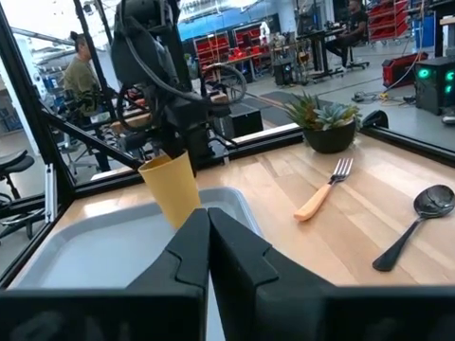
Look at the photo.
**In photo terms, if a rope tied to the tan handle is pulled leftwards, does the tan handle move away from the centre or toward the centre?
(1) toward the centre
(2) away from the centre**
(1)

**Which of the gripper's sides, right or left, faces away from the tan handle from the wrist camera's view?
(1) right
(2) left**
(2)

